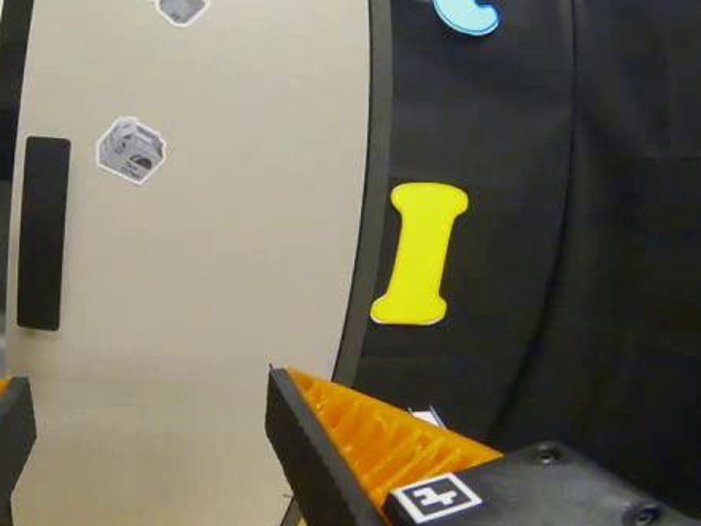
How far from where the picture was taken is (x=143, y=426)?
1.279 ft

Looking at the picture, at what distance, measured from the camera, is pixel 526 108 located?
1064 mm

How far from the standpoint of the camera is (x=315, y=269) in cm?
37.3

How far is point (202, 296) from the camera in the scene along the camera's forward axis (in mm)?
363

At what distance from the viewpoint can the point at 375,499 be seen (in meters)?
0.10

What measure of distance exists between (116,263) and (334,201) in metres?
0.17

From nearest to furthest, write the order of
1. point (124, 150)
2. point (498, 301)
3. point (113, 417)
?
1. point (124, 150)
2. point (113, 417)
3. point (498, 301)

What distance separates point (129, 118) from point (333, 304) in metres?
0.21

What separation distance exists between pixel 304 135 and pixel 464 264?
0.84 m

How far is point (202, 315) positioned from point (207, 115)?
0.17m

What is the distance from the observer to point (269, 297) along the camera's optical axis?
372mm

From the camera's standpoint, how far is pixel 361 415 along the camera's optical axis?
5.23 inches

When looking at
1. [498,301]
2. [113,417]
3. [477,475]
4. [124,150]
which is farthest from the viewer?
[498,301]

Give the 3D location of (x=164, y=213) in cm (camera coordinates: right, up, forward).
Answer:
(-13.1, 3.8, 34.1)

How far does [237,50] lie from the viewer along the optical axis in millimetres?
322

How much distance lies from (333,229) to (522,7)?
987 millimetres

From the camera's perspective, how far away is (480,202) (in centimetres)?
109.5

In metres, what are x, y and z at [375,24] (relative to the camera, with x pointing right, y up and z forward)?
(0.031, 0.192, 0.341)

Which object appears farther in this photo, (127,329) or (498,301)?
(498,301)

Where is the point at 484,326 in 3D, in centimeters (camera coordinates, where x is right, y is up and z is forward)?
(32.2, -17.6, 117.6)

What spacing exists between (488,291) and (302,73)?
3.018 feet

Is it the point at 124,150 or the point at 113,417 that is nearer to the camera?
the point at 124,150

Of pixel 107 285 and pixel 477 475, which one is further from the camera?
pixel 107 285
